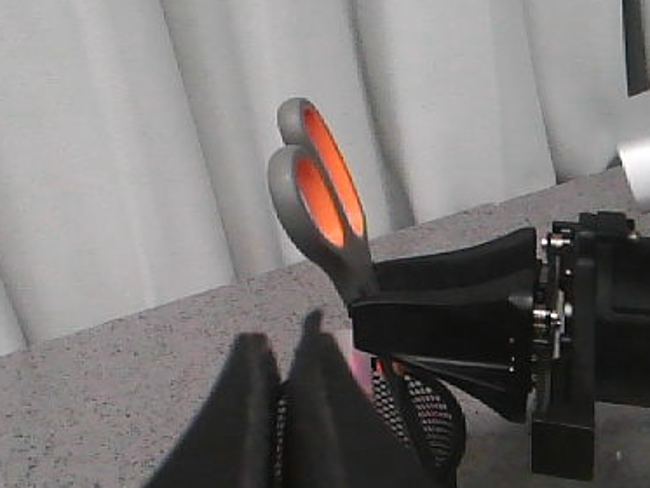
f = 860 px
The spot at pixel column 286, row 277 sits 0.656 m from the camera.
Comparing the spot at pixel column 94, row 84 with the spot at pixel column 441, row 119, the nearer to the camera is the spot at pixel column 94, row 84.
The scene depth at the spot at pixel column 325, row 149 is 0.343 m.
Relative to the camera, the spot at pixel column 234, row 464 sits at a depth of 0.081 m.
